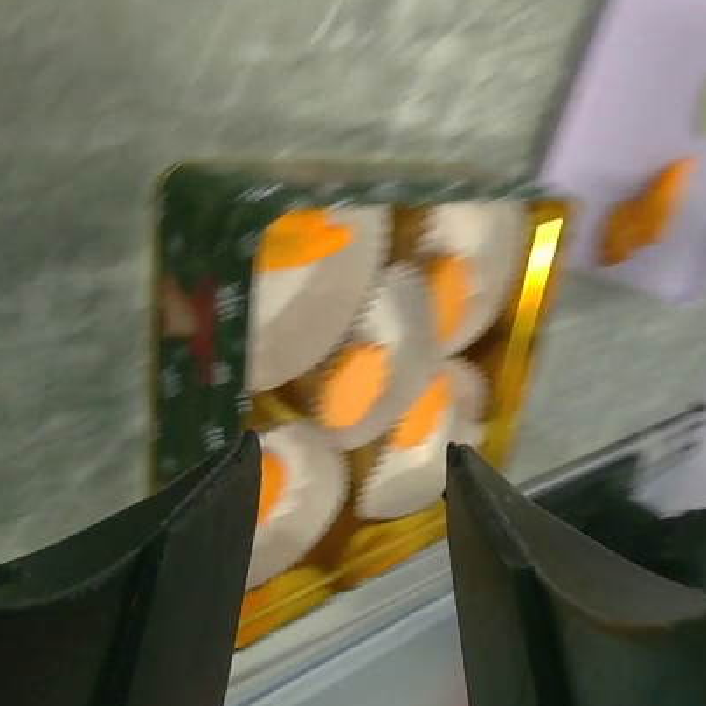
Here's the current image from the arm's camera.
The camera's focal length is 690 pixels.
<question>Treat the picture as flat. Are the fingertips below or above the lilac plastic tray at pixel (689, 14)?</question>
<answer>below</answer>
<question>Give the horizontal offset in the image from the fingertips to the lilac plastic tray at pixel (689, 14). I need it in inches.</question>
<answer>right: 7.3</answer>
